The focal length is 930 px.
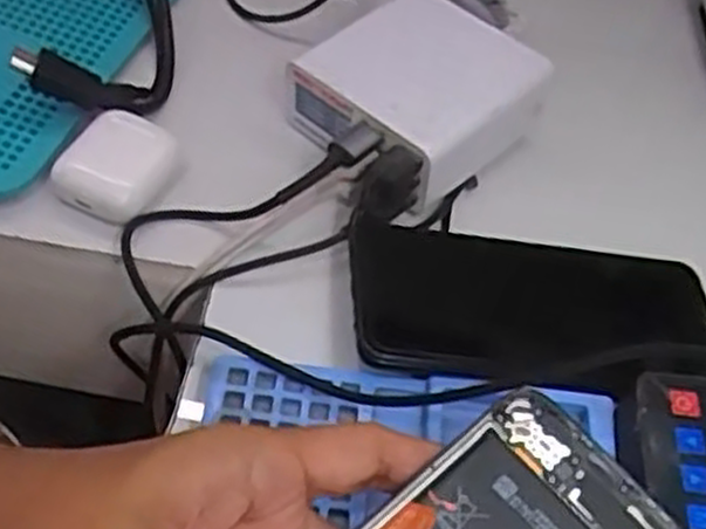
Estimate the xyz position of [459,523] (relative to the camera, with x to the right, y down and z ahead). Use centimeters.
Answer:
(3.2, 7.8, 27.3)

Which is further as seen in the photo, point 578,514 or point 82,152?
point 82,152

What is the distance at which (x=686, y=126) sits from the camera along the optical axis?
0.52 meters

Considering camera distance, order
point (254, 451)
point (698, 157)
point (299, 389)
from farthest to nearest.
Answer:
point (698, 157) > point (299, 389) > point (254, 451)

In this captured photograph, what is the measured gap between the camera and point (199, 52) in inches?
19.85

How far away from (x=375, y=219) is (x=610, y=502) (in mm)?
165

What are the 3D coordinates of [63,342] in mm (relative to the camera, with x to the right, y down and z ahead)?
(-136, 37, 431)

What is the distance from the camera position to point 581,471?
0.28 m

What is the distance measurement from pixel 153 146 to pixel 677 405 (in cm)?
23.5

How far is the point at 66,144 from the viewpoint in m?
0.40

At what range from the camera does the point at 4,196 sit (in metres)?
0.39

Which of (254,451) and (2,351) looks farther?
(2,351)

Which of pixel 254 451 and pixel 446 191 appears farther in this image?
pixel 446 191

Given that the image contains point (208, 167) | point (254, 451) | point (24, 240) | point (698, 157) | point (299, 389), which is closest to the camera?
point (254, 451)

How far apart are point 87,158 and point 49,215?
0.03 m

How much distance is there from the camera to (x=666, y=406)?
326 millimetres

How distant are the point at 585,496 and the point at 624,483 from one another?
0.043 feet

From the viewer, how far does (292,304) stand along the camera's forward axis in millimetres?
399

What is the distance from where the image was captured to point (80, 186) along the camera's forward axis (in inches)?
15.47

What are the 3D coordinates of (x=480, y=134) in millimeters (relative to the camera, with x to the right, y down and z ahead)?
(55, -56, 410)

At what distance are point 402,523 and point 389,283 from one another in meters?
0.16

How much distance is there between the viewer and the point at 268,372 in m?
0.34

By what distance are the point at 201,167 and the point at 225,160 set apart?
0.038 ft
